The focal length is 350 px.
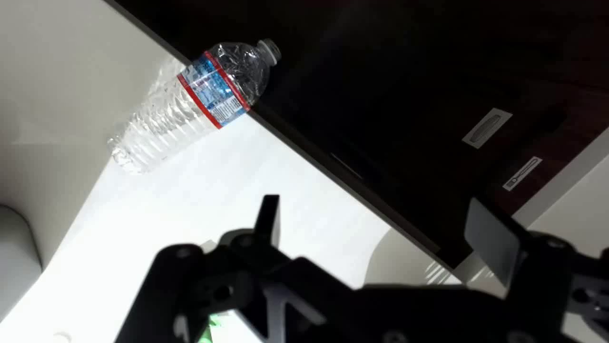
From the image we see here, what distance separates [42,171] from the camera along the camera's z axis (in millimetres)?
401

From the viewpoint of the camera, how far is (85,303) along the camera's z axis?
0.48 metres

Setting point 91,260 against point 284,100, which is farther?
point 284,100

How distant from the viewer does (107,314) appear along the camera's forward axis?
19.27 inches

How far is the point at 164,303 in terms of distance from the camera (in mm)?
87

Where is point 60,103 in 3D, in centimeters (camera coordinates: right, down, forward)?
(-26.4, -7.4, 37.5)

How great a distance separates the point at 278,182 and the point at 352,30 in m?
0.96

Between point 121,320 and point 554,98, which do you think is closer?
point 121,320

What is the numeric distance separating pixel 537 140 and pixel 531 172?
0.238 feet

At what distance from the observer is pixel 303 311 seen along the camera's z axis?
8.3 cm

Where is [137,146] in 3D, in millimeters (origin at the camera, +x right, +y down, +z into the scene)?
(-196, -31, 404)

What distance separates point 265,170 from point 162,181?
12.5 cm

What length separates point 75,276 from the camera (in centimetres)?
45.9

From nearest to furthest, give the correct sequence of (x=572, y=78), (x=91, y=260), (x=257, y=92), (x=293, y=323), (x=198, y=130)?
1. (x=293, y=323)
2. (x=257, y=92)
3. (x=198, y=130)
4. (x=91, y=260)
5. (x=572, y=78)

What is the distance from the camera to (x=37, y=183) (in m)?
0.41

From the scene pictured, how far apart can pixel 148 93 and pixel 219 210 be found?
6.46 inches

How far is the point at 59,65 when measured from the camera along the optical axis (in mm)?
361

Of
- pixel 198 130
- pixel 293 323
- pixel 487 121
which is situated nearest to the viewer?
pixel 293 323

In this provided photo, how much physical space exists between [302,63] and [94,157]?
37.43 inches

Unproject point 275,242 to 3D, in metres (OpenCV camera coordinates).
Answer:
(-0.012, 0.028, 0.139)

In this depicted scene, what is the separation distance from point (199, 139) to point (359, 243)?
0.873ft

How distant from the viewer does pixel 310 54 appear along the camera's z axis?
48.86 inches

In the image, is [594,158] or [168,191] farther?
[594,158]
